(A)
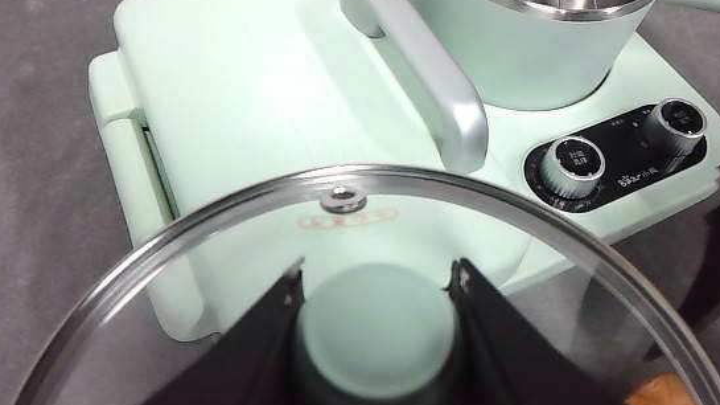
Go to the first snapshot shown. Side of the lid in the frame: left.
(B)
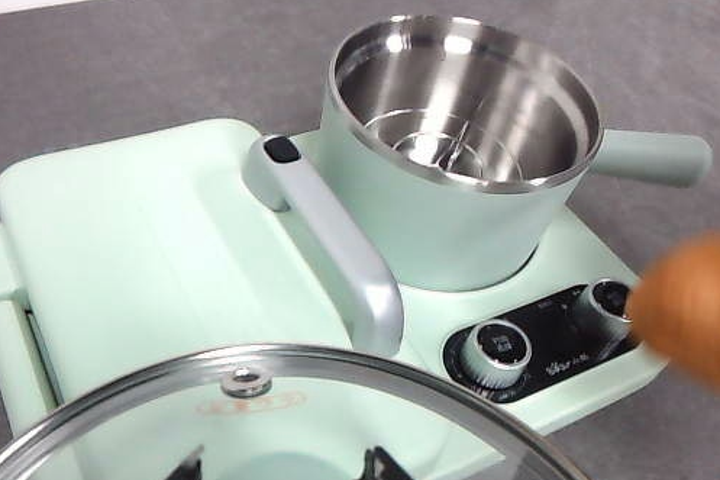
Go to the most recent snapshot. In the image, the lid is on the left.
